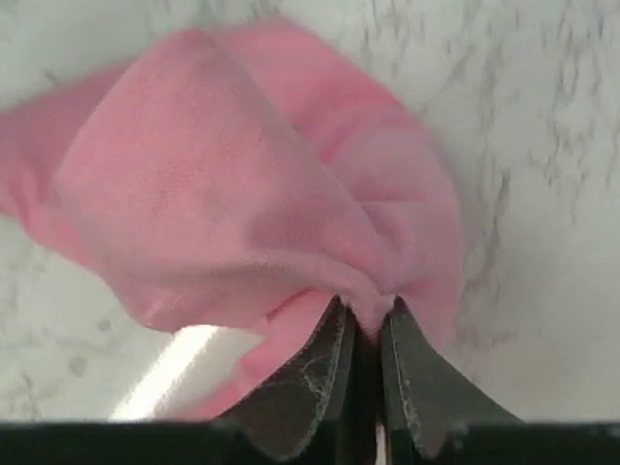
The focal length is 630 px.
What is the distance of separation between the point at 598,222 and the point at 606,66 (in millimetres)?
116

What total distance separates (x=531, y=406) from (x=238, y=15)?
346 millimetres

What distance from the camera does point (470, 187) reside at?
0.417 m

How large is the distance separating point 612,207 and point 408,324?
1.099 feet

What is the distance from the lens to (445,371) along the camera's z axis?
0.096 meters

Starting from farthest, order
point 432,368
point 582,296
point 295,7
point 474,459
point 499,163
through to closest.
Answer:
point 295,7 > point 499,163 > point 582,296 > point 432,368 > point 474,459

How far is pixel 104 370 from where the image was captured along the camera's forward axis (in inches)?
16.67

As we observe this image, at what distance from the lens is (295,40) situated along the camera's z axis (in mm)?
445

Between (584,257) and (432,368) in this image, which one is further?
(584,257)

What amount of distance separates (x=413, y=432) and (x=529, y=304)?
34.9cm

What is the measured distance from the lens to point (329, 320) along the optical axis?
12.8 cm

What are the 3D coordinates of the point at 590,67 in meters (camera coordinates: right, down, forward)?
(0.200, -0.118, 0.425)

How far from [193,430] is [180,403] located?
0.397 m

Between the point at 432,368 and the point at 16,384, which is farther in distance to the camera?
the point at 16,384

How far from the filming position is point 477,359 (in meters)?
0.391

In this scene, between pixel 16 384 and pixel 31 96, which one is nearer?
pixel 16 384

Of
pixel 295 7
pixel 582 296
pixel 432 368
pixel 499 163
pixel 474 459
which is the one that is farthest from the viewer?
pixel 295 7

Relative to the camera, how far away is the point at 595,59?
1.396 feet

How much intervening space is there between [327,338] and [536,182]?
0.336m

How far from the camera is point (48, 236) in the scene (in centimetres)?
42.1

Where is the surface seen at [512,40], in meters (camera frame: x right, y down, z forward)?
(0.147, -0.139, 0.437)

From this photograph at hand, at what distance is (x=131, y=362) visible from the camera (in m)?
0.422

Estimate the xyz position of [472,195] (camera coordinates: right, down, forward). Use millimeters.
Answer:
(111, -25, 416)
